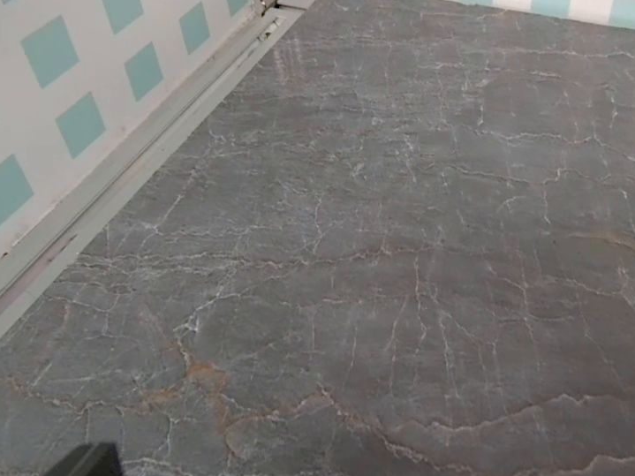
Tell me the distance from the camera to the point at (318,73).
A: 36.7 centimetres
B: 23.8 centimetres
A: 36.7 centimetres
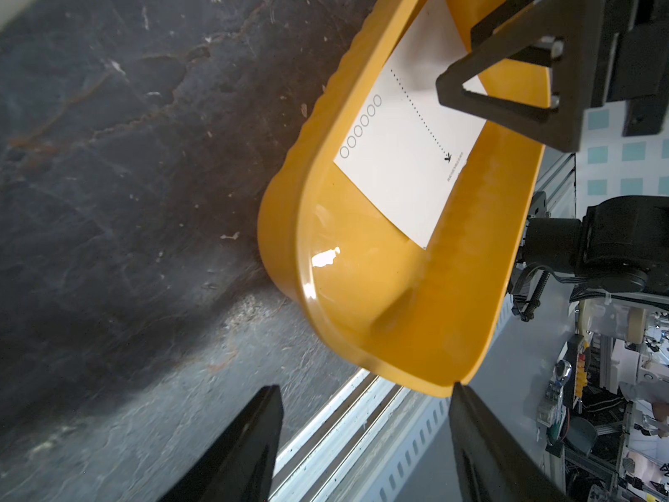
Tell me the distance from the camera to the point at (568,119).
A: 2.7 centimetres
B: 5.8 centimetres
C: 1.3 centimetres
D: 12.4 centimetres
D: 12.4 centimetres
